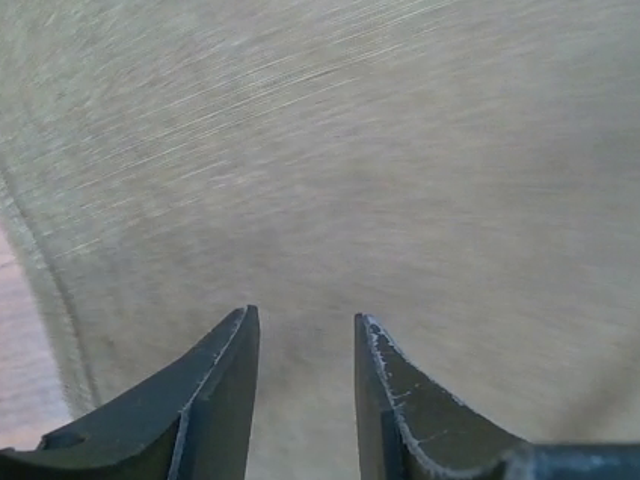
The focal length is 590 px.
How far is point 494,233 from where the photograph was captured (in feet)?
0.68

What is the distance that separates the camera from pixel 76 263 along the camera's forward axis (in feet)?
0.67

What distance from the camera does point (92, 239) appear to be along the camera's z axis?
0.20m

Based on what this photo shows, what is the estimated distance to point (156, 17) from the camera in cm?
19.7

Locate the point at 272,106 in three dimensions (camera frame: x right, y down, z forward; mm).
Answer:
(-16, -46, 201)

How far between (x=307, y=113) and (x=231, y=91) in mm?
27

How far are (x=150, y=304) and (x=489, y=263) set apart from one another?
0.395 ft

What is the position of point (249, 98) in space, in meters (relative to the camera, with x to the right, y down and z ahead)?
(-0.024, -0.048, 0.201)

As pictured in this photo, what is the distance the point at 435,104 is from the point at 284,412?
0.12 m

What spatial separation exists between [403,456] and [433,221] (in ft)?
0.48

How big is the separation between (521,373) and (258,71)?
0.467 feet

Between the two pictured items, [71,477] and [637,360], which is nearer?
[71,477]

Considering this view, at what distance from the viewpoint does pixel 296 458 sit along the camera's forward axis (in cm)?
21.3

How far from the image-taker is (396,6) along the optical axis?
0.20 metres

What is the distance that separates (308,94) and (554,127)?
8.8 centimetres

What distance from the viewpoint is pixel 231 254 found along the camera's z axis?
0.20m

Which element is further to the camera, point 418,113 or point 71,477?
point 418,113

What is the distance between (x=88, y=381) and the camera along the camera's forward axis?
208 millimetres

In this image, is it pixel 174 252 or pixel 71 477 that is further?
pixel 174 252

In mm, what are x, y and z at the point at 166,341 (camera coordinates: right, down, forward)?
(-53, 36, 207)

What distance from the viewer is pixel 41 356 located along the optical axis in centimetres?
20.7
